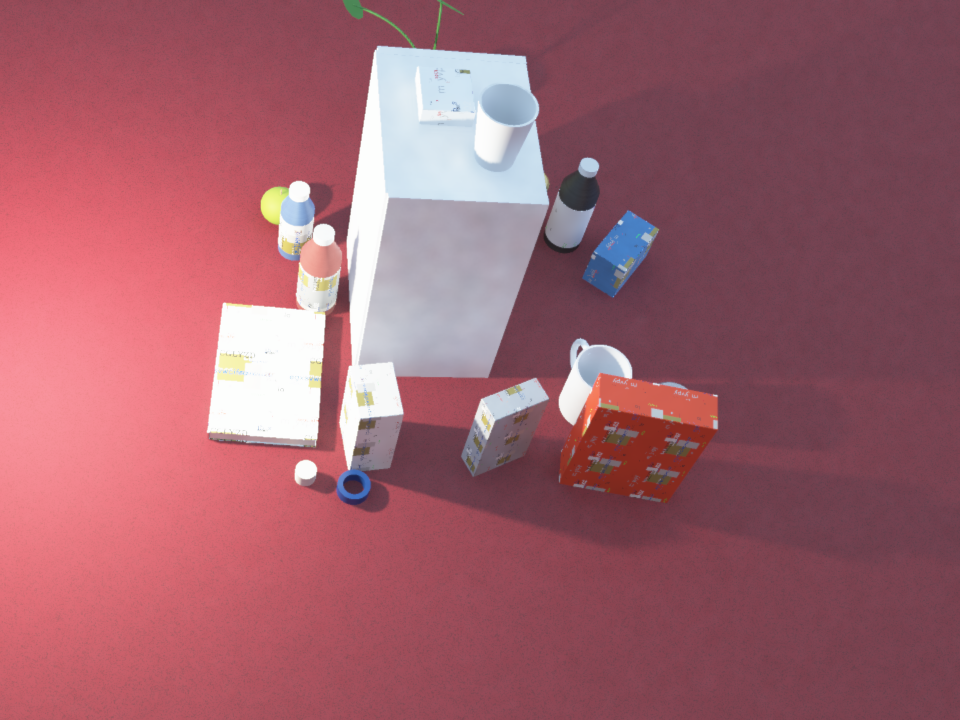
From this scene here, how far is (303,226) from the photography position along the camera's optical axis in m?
1.887

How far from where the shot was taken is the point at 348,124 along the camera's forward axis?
7.008ft

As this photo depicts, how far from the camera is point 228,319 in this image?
6.057 ft

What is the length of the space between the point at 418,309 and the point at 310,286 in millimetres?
206

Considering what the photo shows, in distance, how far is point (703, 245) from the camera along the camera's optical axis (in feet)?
7.001

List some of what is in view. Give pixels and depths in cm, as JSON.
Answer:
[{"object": "box", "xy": [371, 416], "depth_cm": 164.3}, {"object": "cap", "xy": [305, 473], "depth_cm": 172.8}]

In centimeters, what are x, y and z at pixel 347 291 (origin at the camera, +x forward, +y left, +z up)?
(194.1, 21.1, 10.9)

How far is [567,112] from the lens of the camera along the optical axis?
7.387 ft

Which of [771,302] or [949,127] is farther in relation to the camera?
[949,127]

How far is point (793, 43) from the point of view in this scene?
2479mm

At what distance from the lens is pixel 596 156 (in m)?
2.204

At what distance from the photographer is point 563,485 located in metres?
1.821

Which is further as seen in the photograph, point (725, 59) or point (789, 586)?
point (725, 59)

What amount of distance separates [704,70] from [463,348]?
912 millimetres

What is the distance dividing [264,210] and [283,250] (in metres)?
0.074

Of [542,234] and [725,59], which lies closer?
[542,234]

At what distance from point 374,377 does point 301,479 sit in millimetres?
188

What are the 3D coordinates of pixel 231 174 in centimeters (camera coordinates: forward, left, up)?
(202.8, 41.4, 30.9)
